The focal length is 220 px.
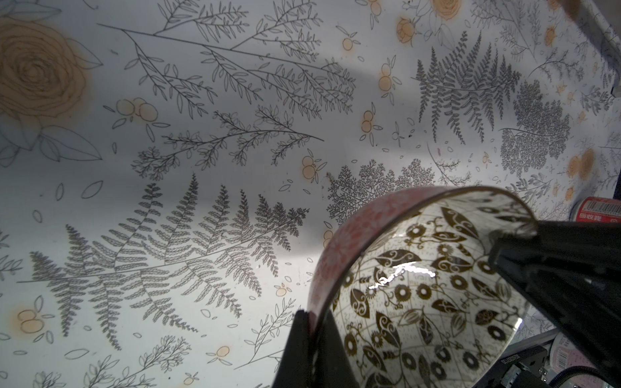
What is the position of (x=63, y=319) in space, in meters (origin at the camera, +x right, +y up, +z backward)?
(-0.141, -0.067, -0.128)

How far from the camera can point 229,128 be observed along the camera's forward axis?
14.6 centimetres

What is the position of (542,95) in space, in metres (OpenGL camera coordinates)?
(0.286, 0.114, -0.276)

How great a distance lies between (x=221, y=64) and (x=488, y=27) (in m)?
0.26

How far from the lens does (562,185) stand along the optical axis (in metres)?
0.33

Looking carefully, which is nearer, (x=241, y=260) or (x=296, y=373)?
(x=296, y=373)

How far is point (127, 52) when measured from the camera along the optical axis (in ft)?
0.40

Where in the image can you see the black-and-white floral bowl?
(419, 288)

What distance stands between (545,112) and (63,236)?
47.9 centimetres

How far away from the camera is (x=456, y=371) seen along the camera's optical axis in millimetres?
124

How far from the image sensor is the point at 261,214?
163 mm

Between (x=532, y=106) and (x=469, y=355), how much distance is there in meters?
0.29

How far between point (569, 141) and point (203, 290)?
19.30 inches

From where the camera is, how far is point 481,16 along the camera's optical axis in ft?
0.71

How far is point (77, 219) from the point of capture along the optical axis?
0.12m

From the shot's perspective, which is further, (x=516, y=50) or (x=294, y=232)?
(x=516, y=50)

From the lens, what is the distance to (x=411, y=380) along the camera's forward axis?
12.4cm

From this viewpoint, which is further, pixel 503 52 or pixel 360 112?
pixel 503 52
